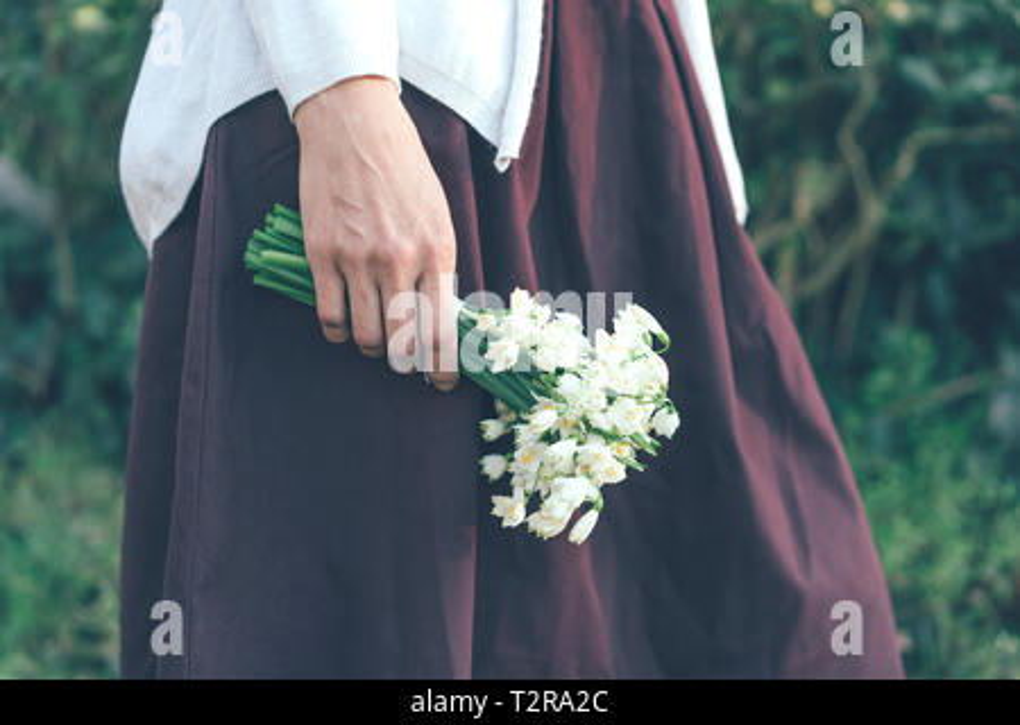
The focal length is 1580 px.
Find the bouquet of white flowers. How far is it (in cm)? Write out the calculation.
Location: (536, 393)
Endpoints: (259, 229), (653, 451)
Apparent span = √((653 − 259)² + (451 − 229)²) = 452 px
True span ≈ 23.0 cm
Distance = focal length × true span ÷ apparent span = 1580 × 23.0 ÷ 452 = 80.4 cm
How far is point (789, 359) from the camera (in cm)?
97.9
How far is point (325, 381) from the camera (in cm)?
83.3
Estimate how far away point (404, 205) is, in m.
0.786
